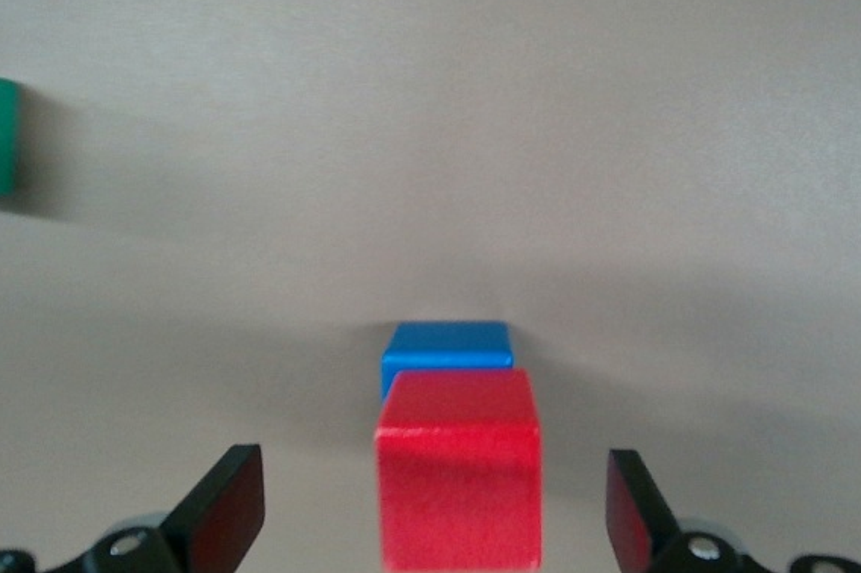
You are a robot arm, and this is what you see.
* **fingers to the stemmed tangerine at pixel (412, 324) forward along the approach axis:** not in view
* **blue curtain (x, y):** blue curtain not visible
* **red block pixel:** (460, 491)
